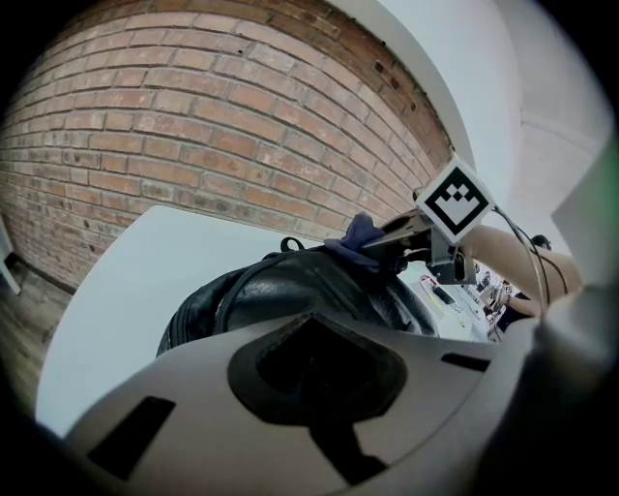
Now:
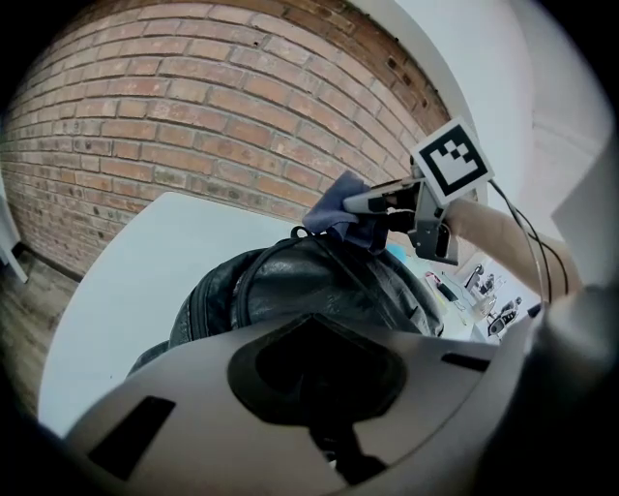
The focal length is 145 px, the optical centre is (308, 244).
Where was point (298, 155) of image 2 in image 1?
[285, 165]
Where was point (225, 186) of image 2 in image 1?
[213, 198]
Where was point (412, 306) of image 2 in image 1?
[405, 321]
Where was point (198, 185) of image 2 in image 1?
[186, 198]
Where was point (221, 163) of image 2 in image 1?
[207, 175]
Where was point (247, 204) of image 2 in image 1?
[235, 216]
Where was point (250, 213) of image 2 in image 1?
[239, 225]
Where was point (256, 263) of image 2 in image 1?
[237, 284]
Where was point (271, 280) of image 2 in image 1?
[252, 303]
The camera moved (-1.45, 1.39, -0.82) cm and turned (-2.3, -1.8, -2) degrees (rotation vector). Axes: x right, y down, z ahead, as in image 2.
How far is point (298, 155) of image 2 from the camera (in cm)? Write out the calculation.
Match in image 1: (285, 165)
Lens distortion: too large to triangulate
Depth by eye ≈ 37.1 cm
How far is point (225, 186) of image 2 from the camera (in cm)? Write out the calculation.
Match in image 1: (213, 198)
Lens distortion: too large to triangulate
Depth by eye ≈ 36.7 cm
